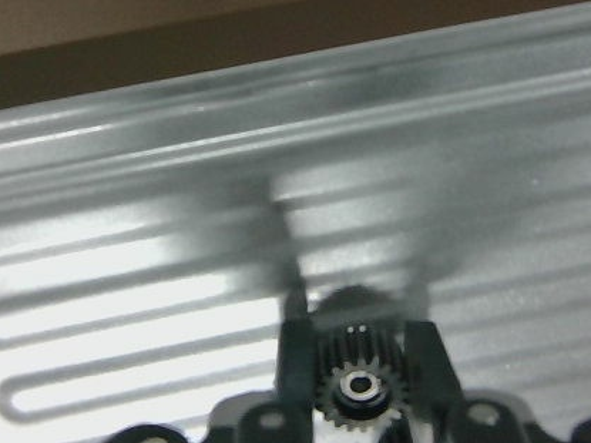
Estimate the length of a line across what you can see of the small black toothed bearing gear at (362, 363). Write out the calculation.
True span ≈ 2.2 cm
Opposite edges: (362, 324), (362, 429)
Span in the image = 429 - 324 = 105 px
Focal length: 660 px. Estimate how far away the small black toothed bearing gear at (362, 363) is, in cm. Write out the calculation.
Depth = focal length · true span / span in the image = 660 · 2.2 / 105 = 13.8 cm
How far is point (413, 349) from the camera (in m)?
0.140
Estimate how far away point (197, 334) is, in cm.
15.7
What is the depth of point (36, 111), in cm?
13.8
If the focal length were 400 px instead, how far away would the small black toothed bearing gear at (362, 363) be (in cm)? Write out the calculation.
Depth = focal length · true span / span in the image = 400 · 2.2 / 105 = 8.4 cm
